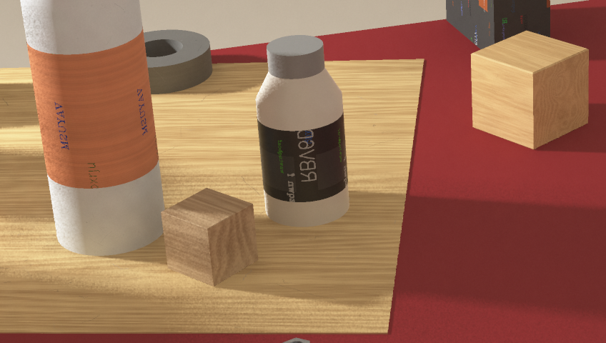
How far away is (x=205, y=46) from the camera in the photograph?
106.8 cm

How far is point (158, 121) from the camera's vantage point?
1.008 meters

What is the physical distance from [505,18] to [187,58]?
0.687 ft

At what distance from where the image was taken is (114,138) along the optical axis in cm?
82.6

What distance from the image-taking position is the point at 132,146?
2.734ft

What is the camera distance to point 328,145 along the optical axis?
0.850m

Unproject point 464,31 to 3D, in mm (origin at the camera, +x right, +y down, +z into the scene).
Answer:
(111, -96, 1101)

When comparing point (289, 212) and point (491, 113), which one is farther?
point (491, 113)

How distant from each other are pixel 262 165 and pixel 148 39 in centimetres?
24.9

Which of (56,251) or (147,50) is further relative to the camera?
(147,50)

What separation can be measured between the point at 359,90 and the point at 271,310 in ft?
0.900

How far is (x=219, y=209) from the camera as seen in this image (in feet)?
2.681

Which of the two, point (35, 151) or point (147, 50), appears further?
point (147, 50)

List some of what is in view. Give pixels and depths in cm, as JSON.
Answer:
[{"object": "block", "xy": [529, 88], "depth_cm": 91.8}]

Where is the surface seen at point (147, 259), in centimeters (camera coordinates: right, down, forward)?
(-8.2, 4.6, 84.6)

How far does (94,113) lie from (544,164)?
264 millimetres

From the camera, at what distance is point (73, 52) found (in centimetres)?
80.2

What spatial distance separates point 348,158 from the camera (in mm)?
939
